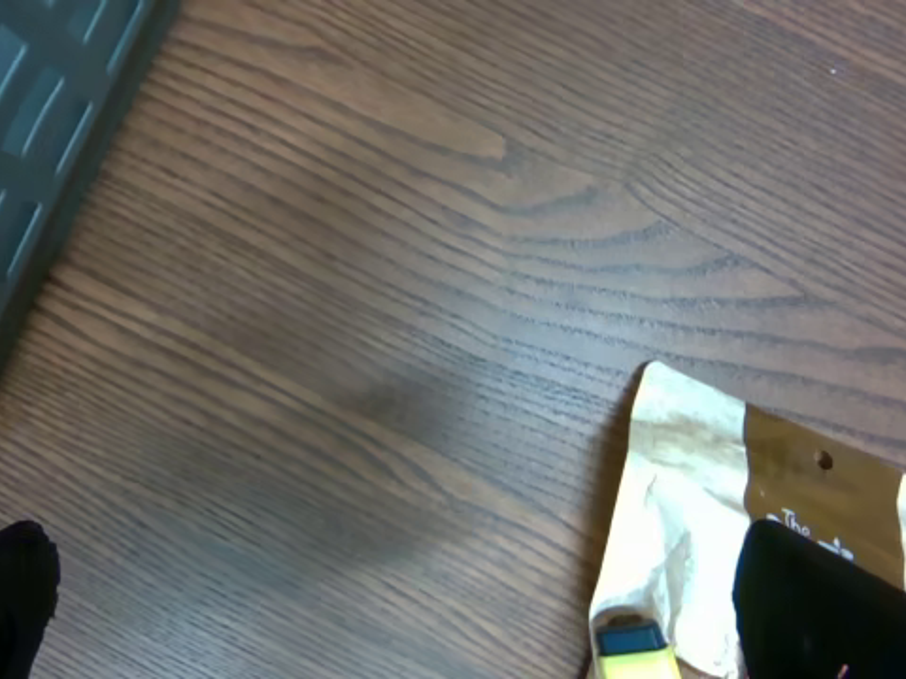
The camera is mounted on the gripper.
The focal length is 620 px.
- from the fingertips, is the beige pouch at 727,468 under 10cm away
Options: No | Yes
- No
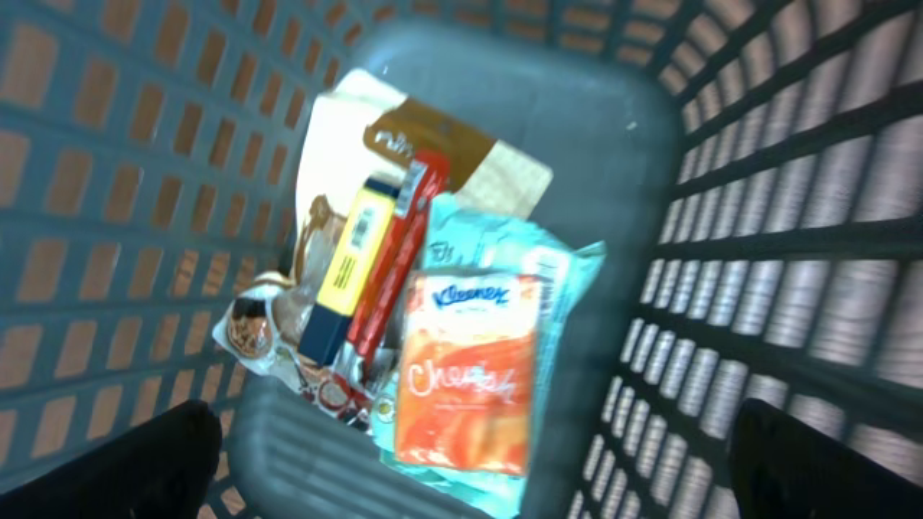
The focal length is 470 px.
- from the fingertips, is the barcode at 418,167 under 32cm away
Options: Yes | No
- Yes
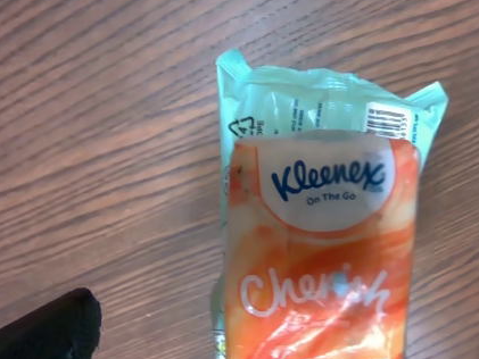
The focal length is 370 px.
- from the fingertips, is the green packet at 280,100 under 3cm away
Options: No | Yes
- No
